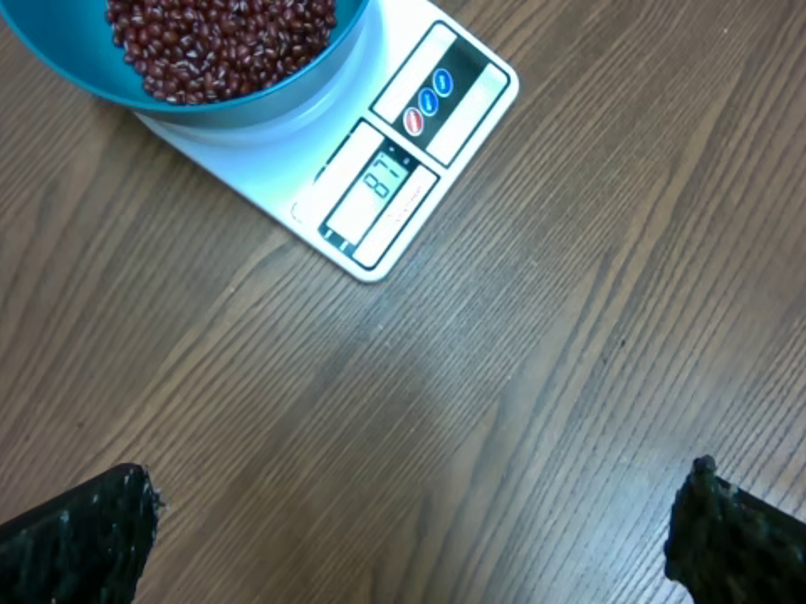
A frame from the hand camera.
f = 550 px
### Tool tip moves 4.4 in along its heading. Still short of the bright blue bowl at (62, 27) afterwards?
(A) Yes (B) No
(A) Yes

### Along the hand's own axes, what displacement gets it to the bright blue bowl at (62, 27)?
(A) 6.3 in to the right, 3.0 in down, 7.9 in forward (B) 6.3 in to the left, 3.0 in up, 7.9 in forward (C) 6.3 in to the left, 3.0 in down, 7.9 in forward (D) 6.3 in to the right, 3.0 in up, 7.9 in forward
(B) 6.3 in to the left, 3.0 in up, 7.9 in forward

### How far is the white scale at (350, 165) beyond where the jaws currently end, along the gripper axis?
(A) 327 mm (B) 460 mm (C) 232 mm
(C) 232 mm

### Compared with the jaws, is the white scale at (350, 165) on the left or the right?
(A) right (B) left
(B) left

